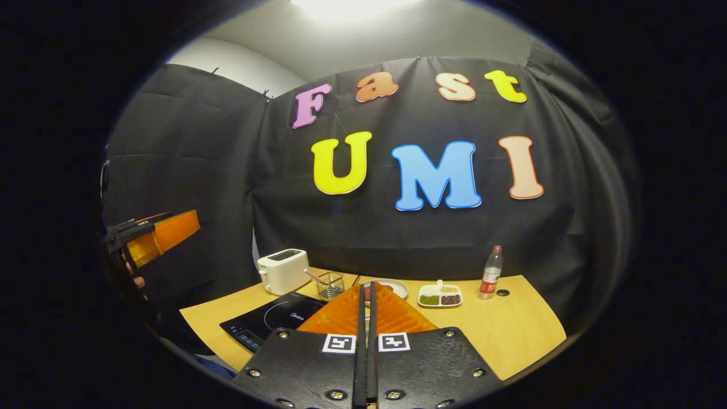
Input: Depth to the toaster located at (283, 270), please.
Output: Approx. 60.0 cm.
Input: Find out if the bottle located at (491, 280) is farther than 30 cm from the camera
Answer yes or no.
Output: Yes.
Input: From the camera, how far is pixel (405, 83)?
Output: Approx. 70.7 cm.
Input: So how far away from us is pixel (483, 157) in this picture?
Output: Approx. 59.7 cm.
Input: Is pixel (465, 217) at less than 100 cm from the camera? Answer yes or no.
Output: Yes.
